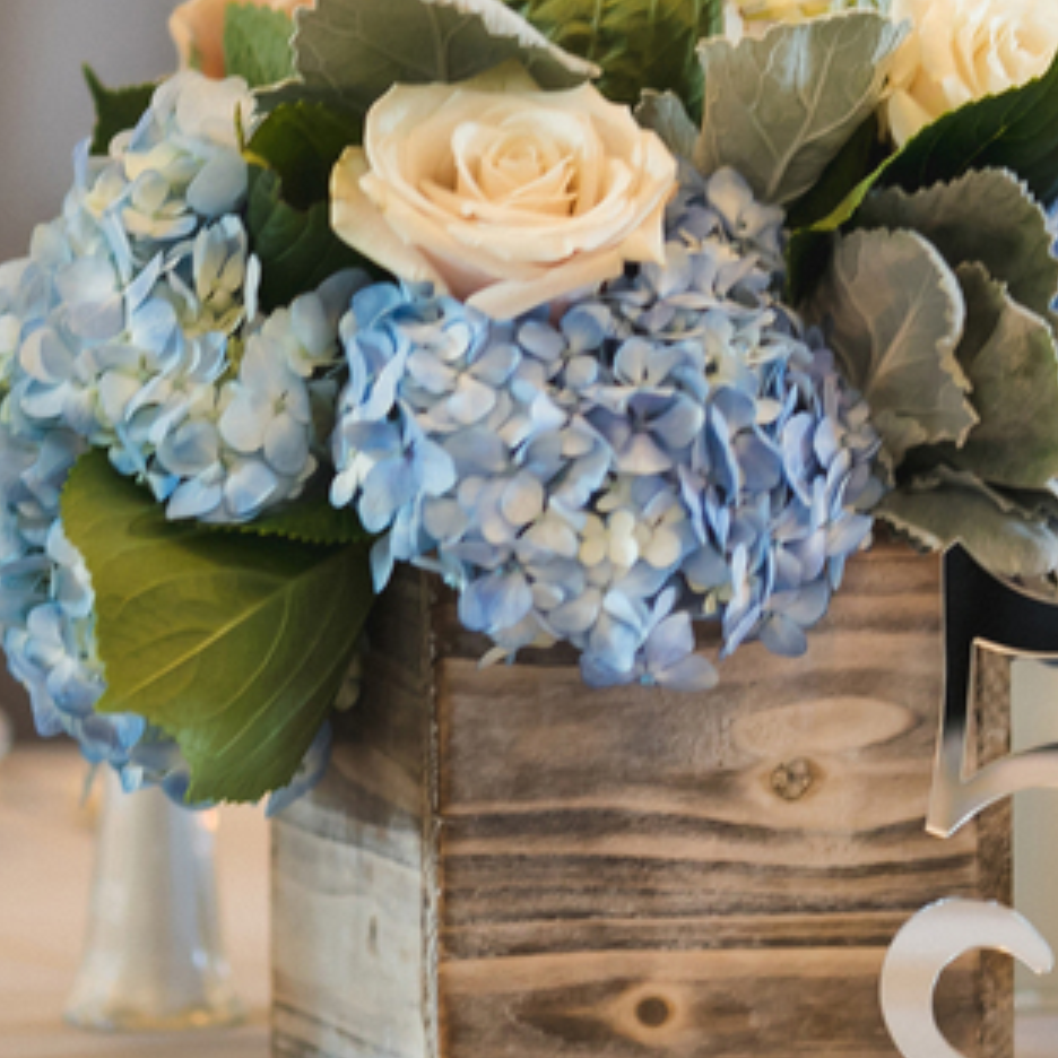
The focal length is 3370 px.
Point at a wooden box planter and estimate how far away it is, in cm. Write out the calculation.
Location: (629, 873)
Opposite edges: (276, 941), (1002, 812)
Size in pixels = sqrt((1002 - 276)**2 + (941 - 812)**2) = 737 px
Physical size ~ 16.0 cm
Distance from the camera = focal length * physical size / size in pixels = 3370 * 16.0 / 737 = 73.2 cm
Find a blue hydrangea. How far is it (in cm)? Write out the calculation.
Location: (127, 391)
Opposite edges: (38, 723), (215, 86)
Size in pixels = sqrt((215 - 38)**2 + (723 - 86)**2) = 661 px
Physical size ~ 14.1 cm
Distance from the camera = focal length * physical size / size in pixels = 3370 * 14.1 / 661 = 71.9 cm
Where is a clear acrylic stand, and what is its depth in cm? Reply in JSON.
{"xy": [1015, 937], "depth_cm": 72.1}
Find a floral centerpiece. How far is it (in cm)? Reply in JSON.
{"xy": [588, 313], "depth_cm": 68.8}
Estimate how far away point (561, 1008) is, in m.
0.725
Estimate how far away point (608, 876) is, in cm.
72.8
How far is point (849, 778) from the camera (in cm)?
73.8
